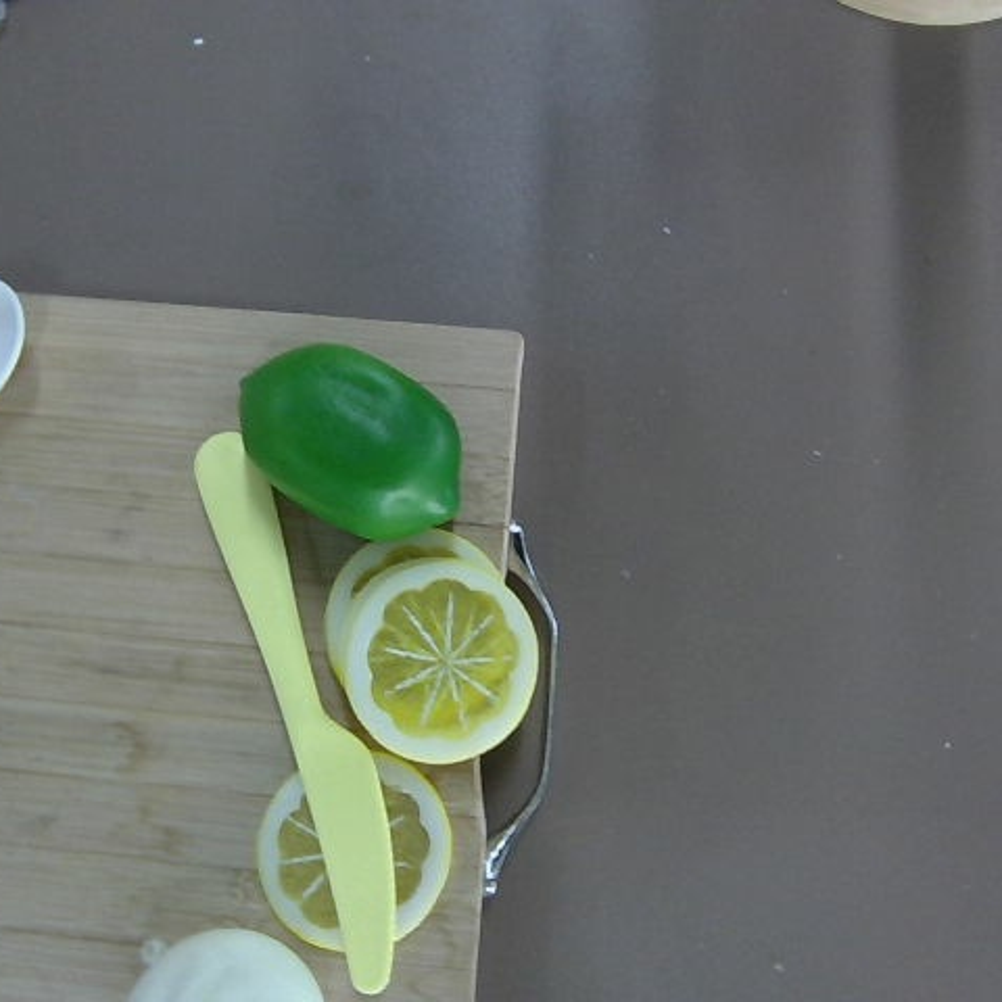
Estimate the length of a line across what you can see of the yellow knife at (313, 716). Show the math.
Physical span ≈ 16.9 cm
Edge pixels: (226, 433), (391, 964)
Span in pixels = √((391 − 226)² + (964 − 433)²) = 556 px
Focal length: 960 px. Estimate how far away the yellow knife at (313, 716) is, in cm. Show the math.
Depth = focal length × physical span / span in pixels = 960 × 16.9 / 556 = 29.2 cm
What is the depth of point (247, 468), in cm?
30.4
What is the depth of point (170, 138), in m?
0.347
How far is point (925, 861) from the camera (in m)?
0.306
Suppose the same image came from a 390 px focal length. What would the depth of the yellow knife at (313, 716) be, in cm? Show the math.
Depth = focal length × physical span / span in pixels = 390 × 16.9 / 556 = 11.9 cm
